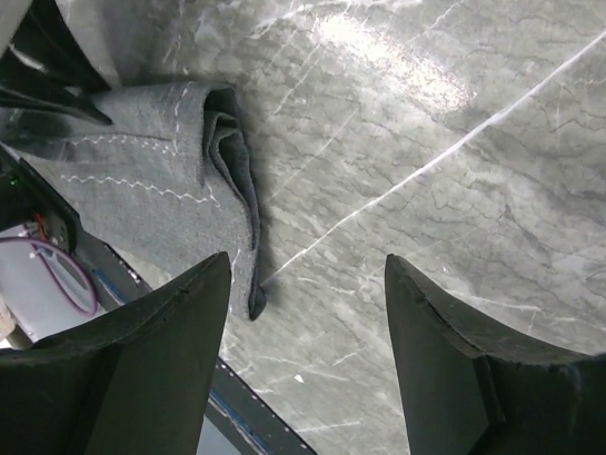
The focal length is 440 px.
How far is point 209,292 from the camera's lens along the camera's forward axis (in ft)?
0.406

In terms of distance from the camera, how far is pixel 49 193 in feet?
1.744

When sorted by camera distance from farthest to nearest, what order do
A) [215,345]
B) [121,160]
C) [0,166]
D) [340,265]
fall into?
[0,166] → [121,160] → [340,265] → [215,345]

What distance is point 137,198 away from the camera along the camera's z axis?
0.374 meters

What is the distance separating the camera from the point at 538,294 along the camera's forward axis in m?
0.196

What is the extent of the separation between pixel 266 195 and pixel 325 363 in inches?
5.22

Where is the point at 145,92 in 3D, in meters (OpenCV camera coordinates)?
(-0.101, -0.087, 0.281)

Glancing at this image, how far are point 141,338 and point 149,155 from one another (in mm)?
255

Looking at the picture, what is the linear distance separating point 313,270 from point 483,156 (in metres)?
0.139

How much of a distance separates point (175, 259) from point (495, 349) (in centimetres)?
33.8

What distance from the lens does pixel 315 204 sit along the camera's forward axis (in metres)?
0.261

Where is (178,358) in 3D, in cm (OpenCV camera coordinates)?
(-2.8, 2.9, 9.9)

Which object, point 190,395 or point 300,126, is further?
point 300,126

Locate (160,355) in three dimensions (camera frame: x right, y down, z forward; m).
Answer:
(-0.028, 0.025, 0.089)

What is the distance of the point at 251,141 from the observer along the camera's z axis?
272mm

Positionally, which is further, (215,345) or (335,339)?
(335,339)

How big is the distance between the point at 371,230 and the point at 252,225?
90mm

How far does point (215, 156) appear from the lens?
0.884 ft

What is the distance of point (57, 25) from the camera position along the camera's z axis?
0.252 m

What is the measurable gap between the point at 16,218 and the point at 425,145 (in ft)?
1.736

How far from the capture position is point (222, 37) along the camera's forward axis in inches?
9.82

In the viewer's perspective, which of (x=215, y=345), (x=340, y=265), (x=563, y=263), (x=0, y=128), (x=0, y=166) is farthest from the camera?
(x=0, y=166)
